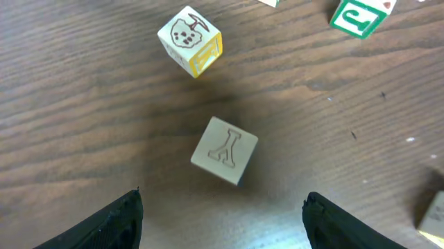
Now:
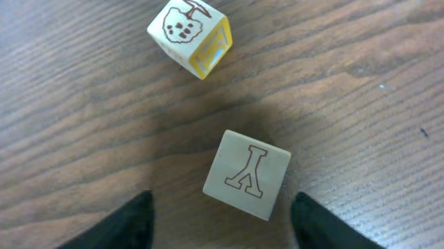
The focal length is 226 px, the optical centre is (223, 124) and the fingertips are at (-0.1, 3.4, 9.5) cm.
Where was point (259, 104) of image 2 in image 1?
[238, 103]
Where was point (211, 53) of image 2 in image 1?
[205, 58]
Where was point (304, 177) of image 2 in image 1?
[268, 161]
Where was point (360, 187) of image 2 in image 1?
[306, 171]
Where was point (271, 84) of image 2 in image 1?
[249, 88]
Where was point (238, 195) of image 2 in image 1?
[217, 165]
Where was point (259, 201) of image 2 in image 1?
[232, 170]
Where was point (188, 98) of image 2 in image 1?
[182, 91]
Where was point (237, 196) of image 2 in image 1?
[217, 165]
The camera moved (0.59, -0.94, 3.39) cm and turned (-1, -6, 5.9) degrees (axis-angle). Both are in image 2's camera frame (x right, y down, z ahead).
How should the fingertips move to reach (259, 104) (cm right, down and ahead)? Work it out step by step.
Match in image 1: (238, 103)
Lens distortion: small
Corrected for the turn = (238, 103) rotated by (1, 6, -5.9) degrees = (260, 96)
Disparity in y = 96 - 104 = -8 px, too small to triangulate
Estimated depth ≈ 12.9 cm
Right of the camera = (x - centre x) * depth / focal length = (259 - 223) * 12.9 / 226 = 2.1 cm
Down from the camera = (y - centre y) * depth / focal length = (104 - 124) * 12.9 / 226 = -1.1 cm
Offset = (right, down, depth) - fingertips = (2.1, -1.1, 12.9) - (-0.1, 3.4, 9.5) = (2.2, -4.5, 3.4) cm
If I closed now, would that point be between the fingertips? no
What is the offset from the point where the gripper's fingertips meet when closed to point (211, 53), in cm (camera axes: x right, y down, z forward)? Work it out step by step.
Match in image 1: (205, 58)
Lens distortion: small
Corrected for the turn = (205, 58) rotated by (1, 6, -5.9) degrees = (222, 55)
Disparity in x = 222 - 211 = 11 px
Pixels from centre = 222 - 223 = -1 px
Depth = (focal length * move right - pixels from centre * move ahead) / disparity = (226 * 0.59 - (-1) * 3.39) / 11 = (133.34 - (-3.39)) / 11 = 136.73 / 11 = 12.4 cm
Right of the camera = (x - centre x) * depth / focal length = (211 - 223) * 12.4 / 226 = -0.7 cm
Down from the camera = (y - centre y) * depth / focal length = (53 - 124) * 12.4 / 226 = -3.9 cm
Offset = (right, down, depth) - fingertips = (-0.7, -3.9, 12.4) - (-0.1, 3.4, 9.5) = (-0.6, -7.3, 2.9) cm
If I closed now, would that point be between the fingertips? no
